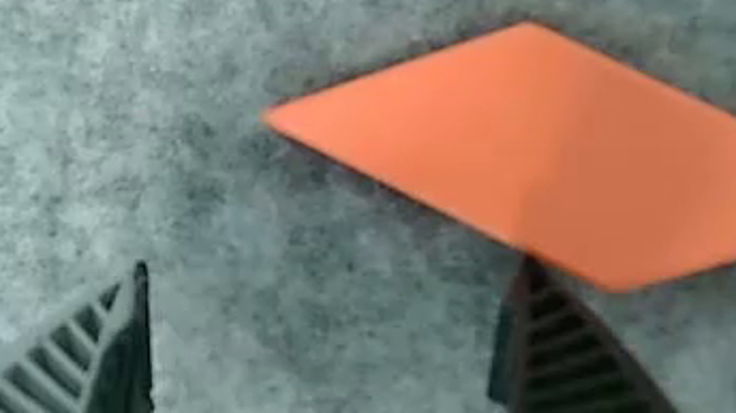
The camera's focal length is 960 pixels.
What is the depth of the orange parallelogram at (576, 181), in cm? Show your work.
True size ≈ 2.5 cm
Edge pixels: (541, 257), (629, 69)
Apparent size = √((629 − 541)² + (257 − 69)²) = 208 px
Depth = focal length × true size / apparent size = 960 × 2.5 / 208 = 11.5 cm
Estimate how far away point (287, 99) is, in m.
0.128
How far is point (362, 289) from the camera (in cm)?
12.9
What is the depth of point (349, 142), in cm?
12.1
